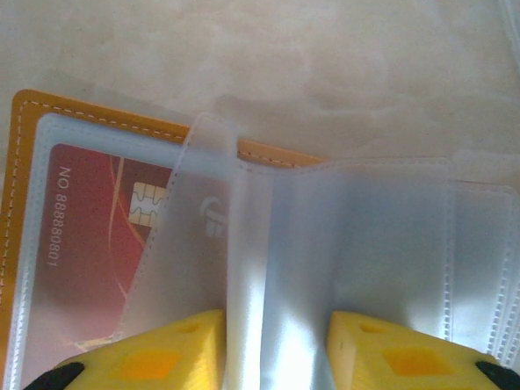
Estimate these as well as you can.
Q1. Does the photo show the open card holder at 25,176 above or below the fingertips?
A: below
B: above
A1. B

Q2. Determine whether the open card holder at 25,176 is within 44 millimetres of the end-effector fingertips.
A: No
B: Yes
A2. A

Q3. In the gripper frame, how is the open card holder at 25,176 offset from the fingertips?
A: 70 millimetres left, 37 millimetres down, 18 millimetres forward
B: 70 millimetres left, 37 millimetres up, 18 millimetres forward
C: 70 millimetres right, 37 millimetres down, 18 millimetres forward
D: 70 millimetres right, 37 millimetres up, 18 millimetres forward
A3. B

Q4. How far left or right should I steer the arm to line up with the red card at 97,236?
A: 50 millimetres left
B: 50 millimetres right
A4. A

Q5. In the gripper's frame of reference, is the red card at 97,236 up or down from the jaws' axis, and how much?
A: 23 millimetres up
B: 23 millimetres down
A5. A

